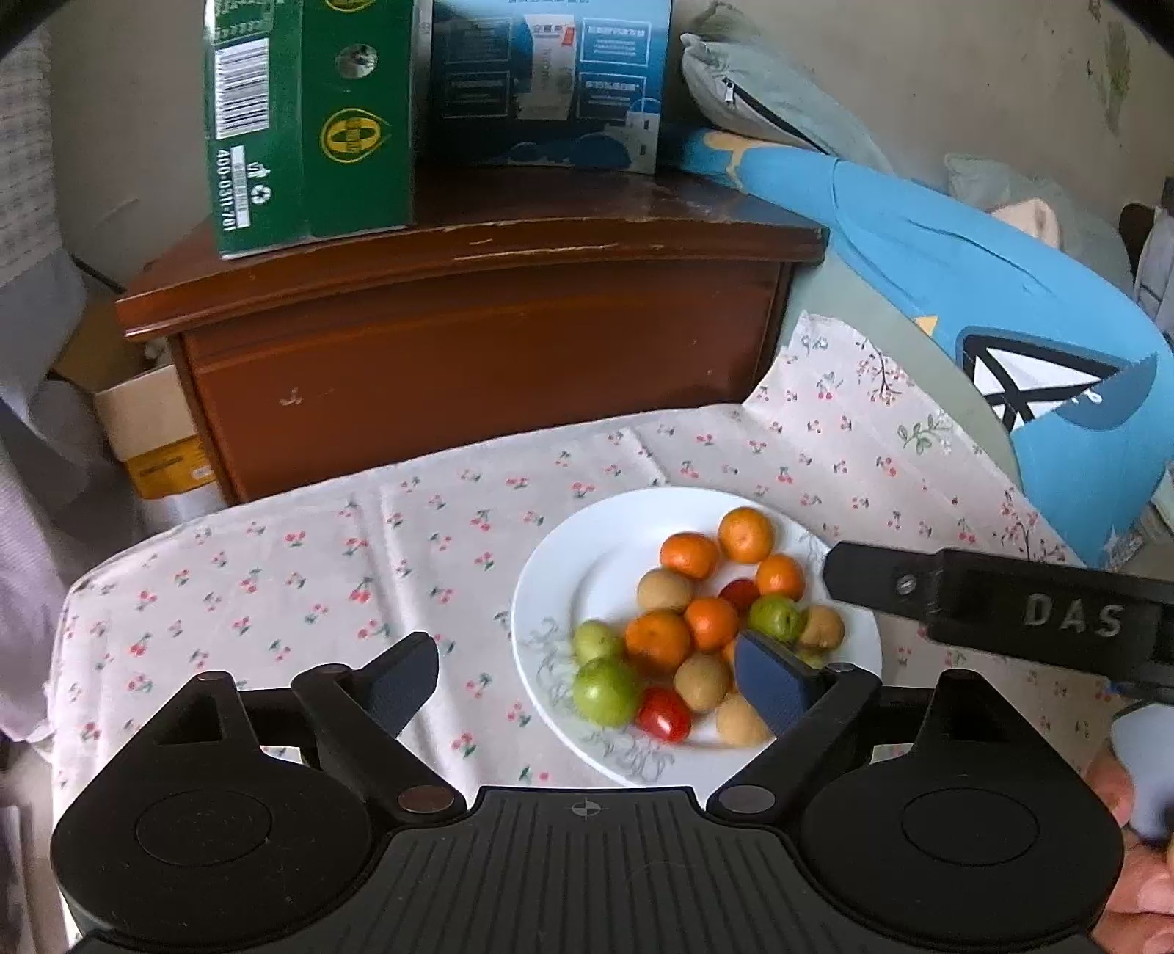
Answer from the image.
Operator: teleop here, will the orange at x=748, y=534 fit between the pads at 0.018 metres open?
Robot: No
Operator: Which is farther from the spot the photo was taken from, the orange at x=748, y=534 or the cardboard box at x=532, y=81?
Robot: The cardboard box sits farther back.
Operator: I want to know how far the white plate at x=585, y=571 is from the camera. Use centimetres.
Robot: Depth: 31.2 centimetres.
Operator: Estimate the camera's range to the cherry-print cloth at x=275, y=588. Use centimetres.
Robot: 29.0 centimetres, roughly.
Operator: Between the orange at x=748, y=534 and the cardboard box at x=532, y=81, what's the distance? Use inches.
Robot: That's roughly 18.4 inches.
